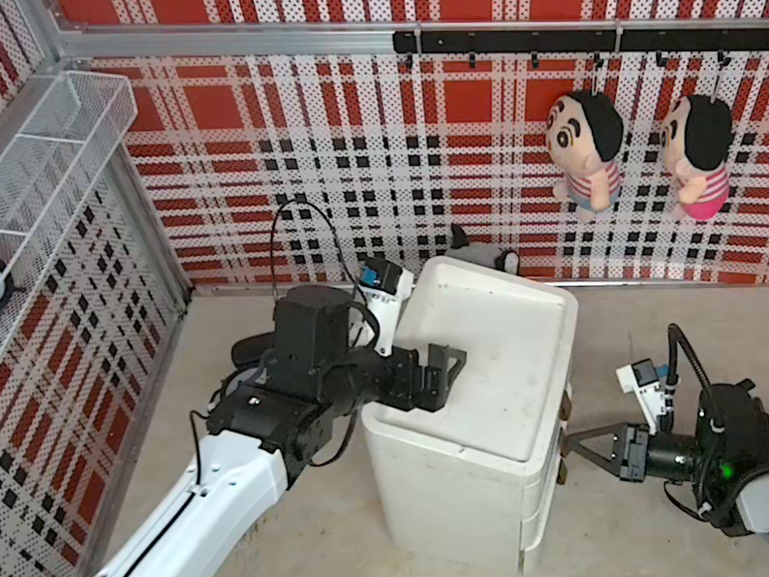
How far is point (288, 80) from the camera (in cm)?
98.2
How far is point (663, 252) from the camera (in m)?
1.263
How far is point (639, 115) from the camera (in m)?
1.040
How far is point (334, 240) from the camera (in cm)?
122.4
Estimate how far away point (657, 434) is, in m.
0.853
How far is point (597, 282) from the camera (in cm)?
128.7
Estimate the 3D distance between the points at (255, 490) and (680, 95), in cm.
80.6
